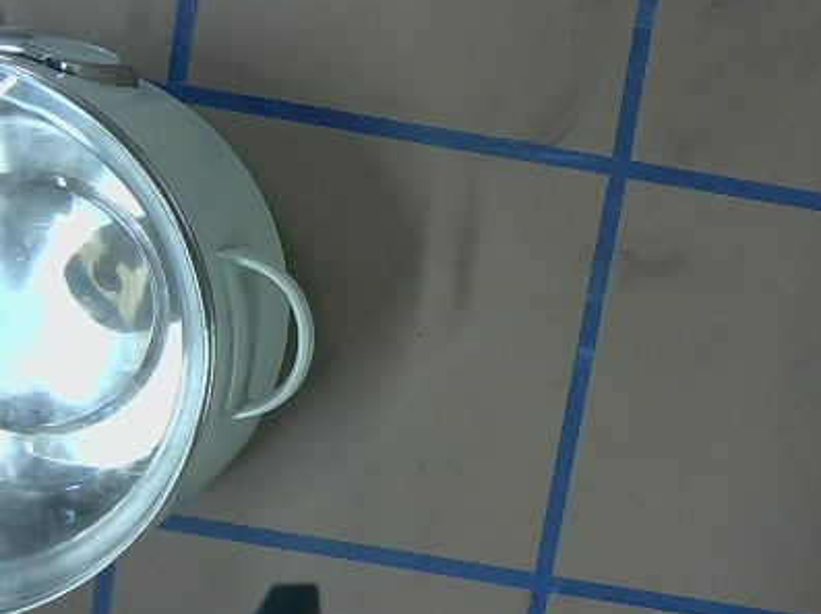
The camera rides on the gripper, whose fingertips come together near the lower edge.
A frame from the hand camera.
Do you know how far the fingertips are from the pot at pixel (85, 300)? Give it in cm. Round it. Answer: approx 41 cm
